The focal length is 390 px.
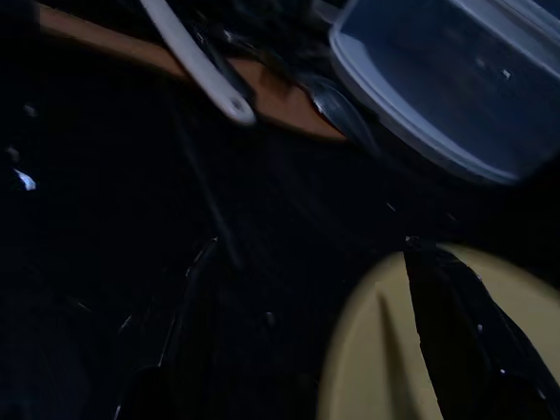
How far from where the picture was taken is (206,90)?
179 millimetres

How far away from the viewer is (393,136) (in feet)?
1.04

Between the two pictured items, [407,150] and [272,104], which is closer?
[272,104]

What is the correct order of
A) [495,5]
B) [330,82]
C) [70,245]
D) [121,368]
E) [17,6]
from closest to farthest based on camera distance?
[121,368]
[70,245]
[17,6]
[495,5]
[330,82]

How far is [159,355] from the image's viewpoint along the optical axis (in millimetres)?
66

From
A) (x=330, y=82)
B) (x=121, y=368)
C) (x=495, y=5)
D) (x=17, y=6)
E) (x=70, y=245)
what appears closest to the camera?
(x=121, y=368)

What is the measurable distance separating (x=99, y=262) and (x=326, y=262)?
9.0 centimetres

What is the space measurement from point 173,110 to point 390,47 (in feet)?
0.82

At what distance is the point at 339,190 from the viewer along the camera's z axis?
8.46 inches

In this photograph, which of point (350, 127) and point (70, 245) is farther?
point (350, 127)

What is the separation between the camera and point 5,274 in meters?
0.10

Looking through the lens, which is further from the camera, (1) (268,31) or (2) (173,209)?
(1) (268,31)

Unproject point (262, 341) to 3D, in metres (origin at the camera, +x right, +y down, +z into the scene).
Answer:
(-0.006, 0.042, 0.122)

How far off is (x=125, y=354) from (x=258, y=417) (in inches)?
2.01

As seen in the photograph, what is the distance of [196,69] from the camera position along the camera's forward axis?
18.0cm

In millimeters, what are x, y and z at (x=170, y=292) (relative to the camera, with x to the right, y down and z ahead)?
(-23, 17, 82)

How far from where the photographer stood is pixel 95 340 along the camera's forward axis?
0.322 ft

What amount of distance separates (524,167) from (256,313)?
12.51 inches

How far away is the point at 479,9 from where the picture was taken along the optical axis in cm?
21.9

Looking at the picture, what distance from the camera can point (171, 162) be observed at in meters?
0.16

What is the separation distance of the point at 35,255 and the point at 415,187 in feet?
0.76

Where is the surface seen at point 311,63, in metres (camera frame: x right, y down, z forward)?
(0.027, -0.122, 0.319)

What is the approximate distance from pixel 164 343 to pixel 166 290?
17 millimetres
